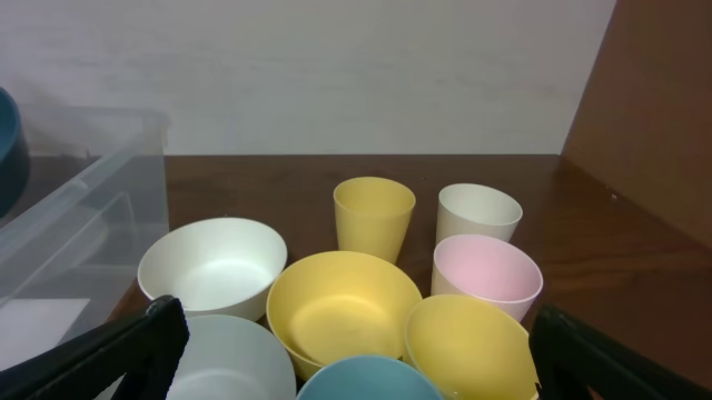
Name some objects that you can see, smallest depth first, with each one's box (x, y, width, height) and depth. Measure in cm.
- yellow cup: [405, 294, 133, 106]; 24.1 cm
- clear plastic bin: [0, 107, 168, 263]; 25.7 cm
- white bowl: [167, 316, 129, 84]; 25.8 cm
- pink cup: [432, 234, 111, 87]; 30.3 cm
- yellow bowl: [267, 251, 155, 129]; 32.6 cm
- white bowl: [138, 218, 149, 103]; 35.7 cm
- white cup: [436, 183, 87, 61]; 37.6 cm
- yellow cup: [334, 177, 81, 86]; 38.1 cm

